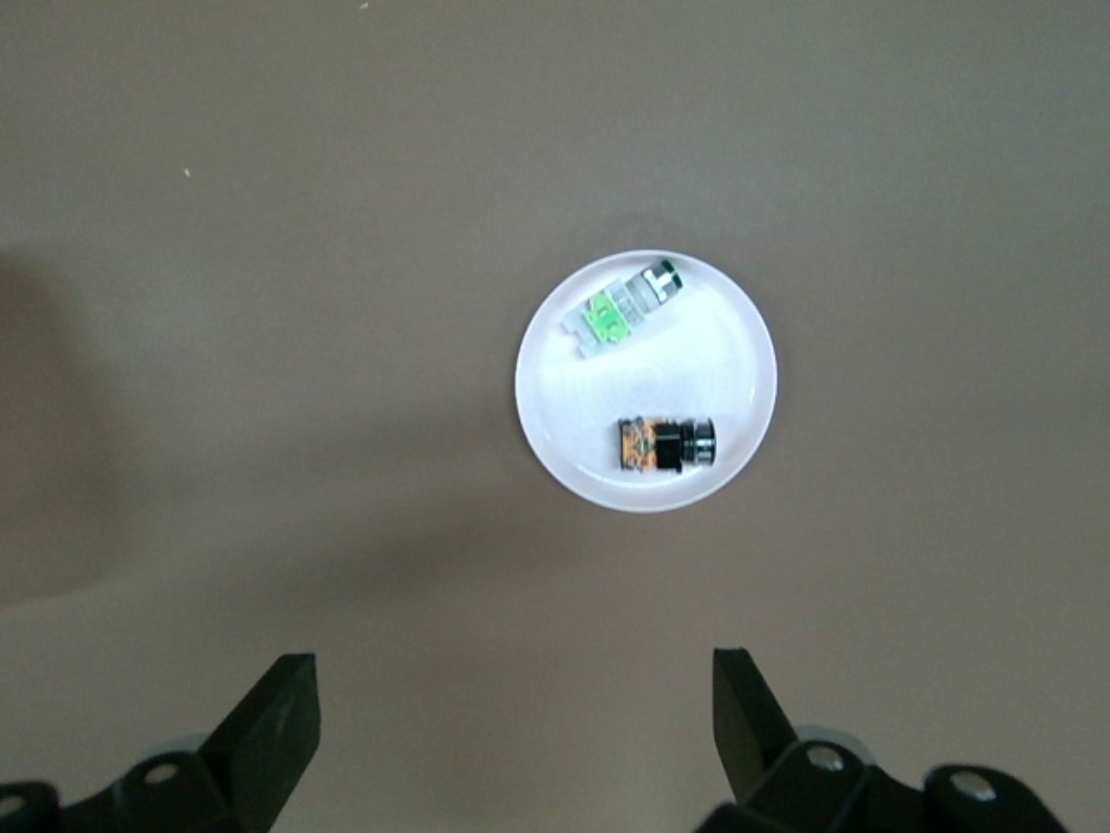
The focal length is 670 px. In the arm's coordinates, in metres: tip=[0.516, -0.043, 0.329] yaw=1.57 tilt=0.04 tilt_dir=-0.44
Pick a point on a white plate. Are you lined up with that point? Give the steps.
White plate: at (699, 363)
Spot straight below the gripper: (547, 433)
Offset right in the picture ~ 0.111 m
Offset up in the picture ~ 0.050 m
Picture right, in the arm's axes = (cos(yaw), sin(yaw)) = (cos(1.57), sin(1.57)) = (0.001, 1.000)
Picture up, in the arm's axes = (-sin(yaw), cos(yaw)) = (-1.000, 0.001)
Move = offset right * picture right + offset up * picture up = 0.111 * (0.001, 1.000) + 0.050 * (-1.000, 0.001) = (-0.050, 0.111) m
New position = tip + move = (0.516, -0.043) + (-0.050, 0.111) = (0.466, 0.068) m
Distance to move = sqrt((-0.050)**2 + 0.111**2) = 0.122 m
Lined up (within 0.02 m)? 0.122 >= 0.02, so no
